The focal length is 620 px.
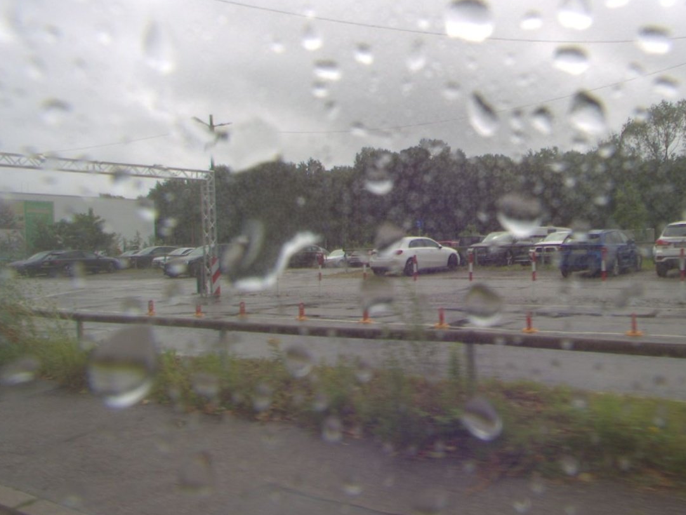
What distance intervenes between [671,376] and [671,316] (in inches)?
188

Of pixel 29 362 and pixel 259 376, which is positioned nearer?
pixel 259 376

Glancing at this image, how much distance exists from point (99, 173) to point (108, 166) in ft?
0.85

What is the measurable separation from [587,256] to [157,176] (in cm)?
1246

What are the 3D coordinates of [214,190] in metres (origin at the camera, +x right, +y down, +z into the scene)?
(-3.62, -1.86, 18.82)

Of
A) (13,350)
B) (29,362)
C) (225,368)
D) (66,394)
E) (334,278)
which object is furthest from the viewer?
(334,278)

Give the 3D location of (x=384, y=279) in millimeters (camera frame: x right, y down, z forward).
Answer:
(1555, 768, 22337)

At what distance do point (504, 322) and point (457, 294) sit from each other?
486 cm

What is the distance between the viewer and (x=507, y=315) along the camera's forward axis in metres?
11.0

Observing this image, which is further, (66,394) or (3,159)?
(3,159)

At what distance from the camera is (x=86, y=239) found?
5504 centimetres

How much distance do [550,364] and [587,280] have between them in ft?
39.3

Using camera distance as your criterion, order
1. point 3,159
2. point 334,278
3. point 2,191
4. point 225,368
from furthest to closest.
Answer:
point 2,191
point 334,278
point 3,159
point 225,368

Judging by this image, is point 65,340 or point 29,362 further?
point 29,362

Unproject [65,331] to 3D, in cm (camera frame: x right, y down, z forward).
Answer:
(-328, 86, 807)

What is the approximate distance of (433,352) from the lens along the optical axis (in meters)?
4.53

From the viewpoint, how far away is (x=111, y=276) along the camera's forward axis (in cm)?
3515

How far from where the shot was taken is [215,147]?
36555 millimetres

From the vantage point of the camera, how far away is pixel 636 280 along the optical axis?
1679 cm

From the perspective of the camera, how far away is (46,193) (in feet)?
247

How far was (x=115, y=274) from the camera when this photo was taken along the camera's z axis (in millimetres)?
37278

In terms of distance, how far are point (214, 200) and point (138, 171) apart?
95.6 inches

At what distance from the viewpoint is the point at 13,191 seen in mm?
72417
